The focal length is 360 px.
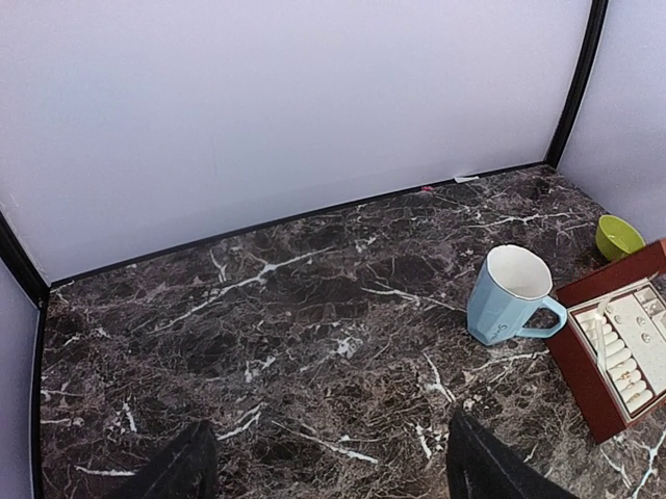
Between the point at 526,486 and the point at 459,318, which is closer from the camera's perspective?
the point at 526,486

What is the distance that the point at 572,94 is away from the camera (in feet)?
2.24

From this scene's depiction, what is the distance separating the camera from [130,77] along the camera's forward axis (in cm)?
35.8

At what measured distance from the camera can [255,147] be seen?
499 mm

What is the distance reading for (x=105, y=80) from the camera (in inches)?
13.57

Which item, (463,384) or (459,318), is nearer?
(463,384)

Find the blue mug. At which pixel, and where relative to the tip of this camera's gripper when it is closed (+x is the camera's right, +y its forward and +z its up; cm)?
[510,303], offset (19.2, 24.3, -0.1)

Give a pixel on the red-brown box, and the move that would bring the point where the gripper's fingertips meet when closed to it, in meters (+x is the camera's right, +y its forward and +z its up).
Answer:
(584, 386), offset (0.313, 0.239, -0.110)

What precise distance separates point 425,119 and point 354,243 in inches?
10.33

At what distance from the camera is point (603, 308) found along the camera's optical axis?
1.216 ft

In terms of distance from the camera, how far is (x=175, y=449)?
0.238ft

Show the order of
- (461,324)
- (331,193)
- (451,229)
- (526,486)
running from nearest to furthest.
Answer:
(526,486), (461,324), (451,229), (331,193)

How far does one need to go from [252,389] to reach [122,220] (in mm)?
319

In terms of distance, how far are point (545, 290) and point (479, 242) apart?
8.71 inches

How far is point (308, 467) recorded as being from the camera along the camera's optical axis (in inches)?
12.10

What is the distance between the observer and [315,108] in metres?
0.50

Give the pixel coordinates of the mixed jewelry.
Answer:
(646, 336)

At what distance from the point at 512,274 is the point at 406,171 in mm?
329

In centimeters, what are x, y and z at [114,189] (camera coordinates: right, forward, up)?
(-29.8, 44.4, 8.7)

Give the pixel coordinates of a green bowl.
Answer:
(618, 236)

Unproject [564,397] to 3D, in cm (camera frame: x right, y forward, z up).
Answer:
(29.8, 34.8, -18.2)
